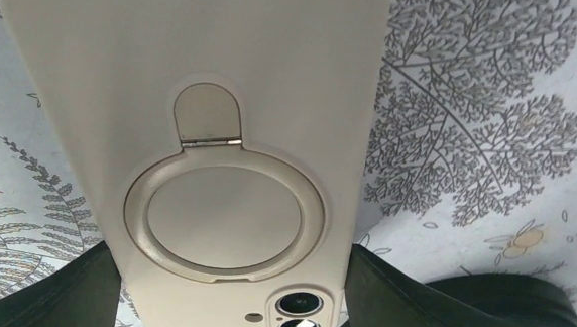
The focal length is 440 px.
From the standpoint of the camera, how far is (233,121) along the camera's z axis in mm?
102

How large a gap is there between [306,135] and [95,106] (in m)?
0.050

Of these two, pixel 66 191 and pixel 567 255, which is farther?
pixel 567 255

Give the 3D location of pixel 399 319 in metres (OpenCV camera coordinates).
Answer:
(0.025, 0.035, 0.097)

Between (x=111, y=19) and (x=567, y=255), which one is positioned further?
(x=567, y=255)

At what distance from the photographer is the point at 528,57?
11.5 cm

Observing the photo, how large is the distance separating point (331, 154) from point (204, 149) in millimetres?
32

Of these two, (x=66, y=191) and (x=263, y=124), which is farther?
(x=66, y=191)

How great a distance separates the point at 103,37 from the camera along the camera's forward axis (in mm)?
89

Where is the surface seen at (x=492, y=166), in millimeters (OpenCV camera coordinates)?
(61, 1, 139)

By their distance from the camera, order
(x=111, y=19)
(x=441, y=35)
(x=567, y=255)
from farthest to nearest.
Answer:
(x=567, y=255), (x=441, y=35), (x=111, y=19)

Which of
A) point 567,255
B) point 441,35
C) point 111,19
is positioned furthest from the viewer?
point 567,255

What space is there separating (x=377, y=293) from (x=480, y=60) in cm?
6.3

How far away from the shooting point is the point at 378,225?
15.1 cm

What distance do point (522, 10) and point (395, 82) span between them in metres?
0.031

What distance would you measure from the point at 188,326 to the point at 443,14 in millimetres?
128

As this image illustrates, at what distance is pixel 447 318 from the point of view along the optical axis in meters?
0.086

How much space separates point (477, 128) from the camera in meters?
0.129

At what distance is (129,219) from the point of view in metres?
0.119

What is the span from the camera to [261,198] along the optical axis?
0.117m

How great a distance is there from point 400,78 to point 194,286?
89 millimetres

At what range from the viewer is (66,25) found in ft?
0.285

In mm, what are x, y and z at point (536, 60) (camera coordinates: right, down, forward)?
(61, -25, 116)
